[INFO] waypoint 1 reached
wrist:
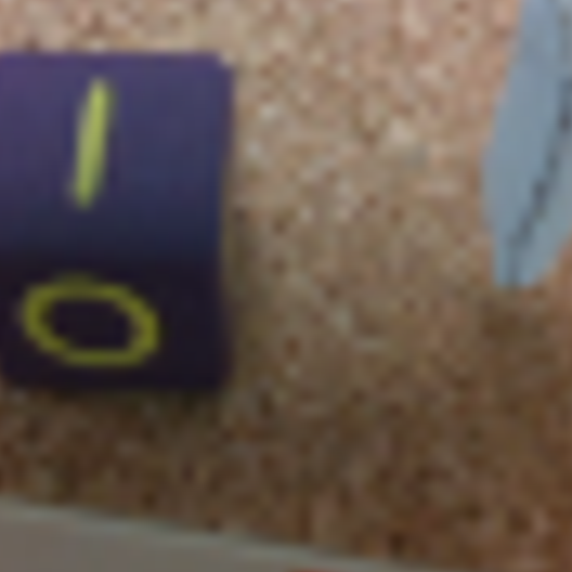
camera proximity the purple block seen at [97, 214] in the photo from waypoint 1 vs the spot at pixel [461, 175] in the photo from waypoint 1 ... the purple block seen at [97, 214] in the photo from waypoint 1
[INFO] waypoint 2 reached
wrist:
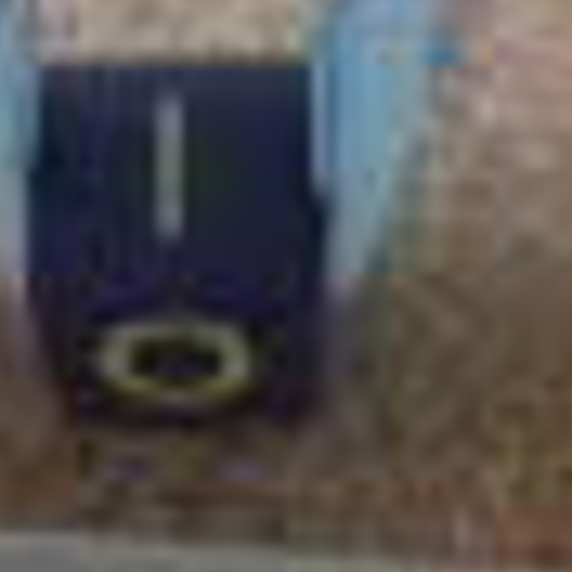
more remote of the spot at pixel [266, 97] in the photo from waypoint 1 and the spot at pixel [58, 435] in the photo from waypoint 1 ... the spot at pixel [266, 97] in the photo from waypoint 1
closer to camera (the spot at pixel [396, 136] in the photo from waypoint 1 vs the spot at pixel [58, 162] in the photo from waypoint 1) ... the spot at pixel [58, 162] in the photo from waypoint 1
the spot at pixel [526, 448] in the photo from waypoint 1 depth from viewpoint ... 199 mm
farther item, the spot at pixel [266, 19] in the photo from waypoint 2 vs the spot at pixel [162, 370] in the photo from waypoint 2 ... the spot at pixel [266, 19] in the photo from waypoint 2
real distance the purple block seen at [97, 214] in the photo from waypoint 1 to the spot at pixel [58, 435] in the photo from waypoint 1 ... 41 mm
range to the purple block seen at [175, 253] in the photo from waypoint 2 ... 176 mm
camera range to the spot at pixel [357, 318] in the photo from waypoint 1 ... 210 mm
